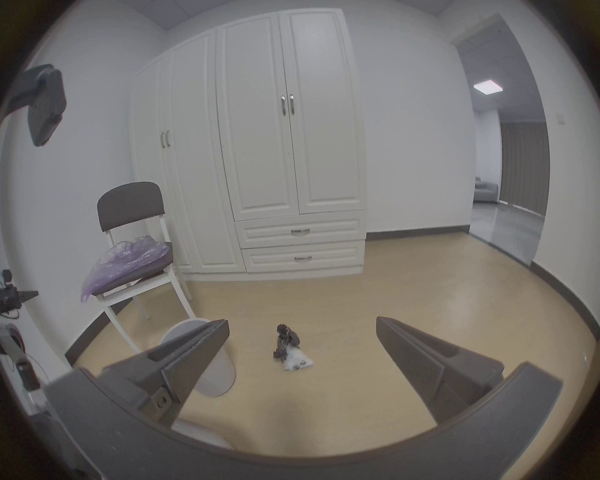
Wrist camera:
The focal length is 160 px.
Question: Note to self: check how much farther the surface at column 365, row 101 is from the camera than the surface at column 178, row 292.
A) 7.9 inches B) 12.7 inches C) 20.4 inches D) 32.9 inches
Answer: C

Question: Of the surface at column 345, row 266 and the surface at column 285, row 182, which has the smaller depth?
A) the surface at column 285, row 182 B) the surface at column 345, row 266
Answer: A

Question: distance camera the surface at column 209, row 112
A) 17.2 inches B) 10.8 inches C) 27.4 inches
Answer: C

